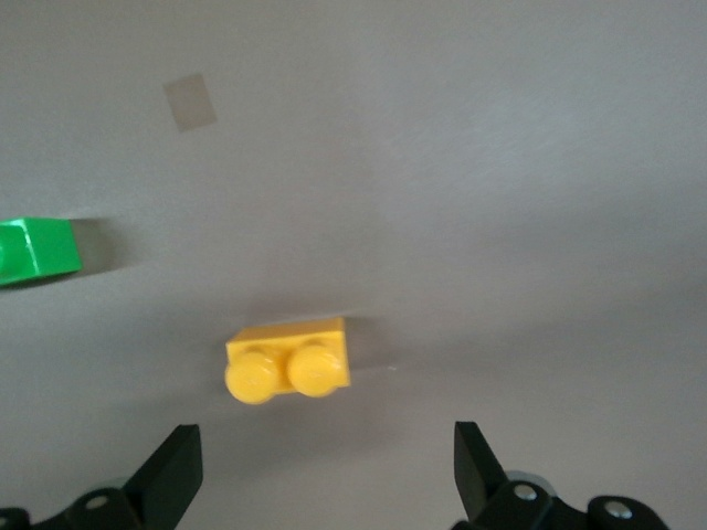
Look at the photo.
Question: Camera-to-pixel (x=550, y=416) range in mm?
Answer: 277 mm

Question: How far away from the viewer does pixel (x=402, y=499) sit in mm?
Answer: 277 mm

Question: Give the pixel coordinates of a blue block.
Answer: not visible

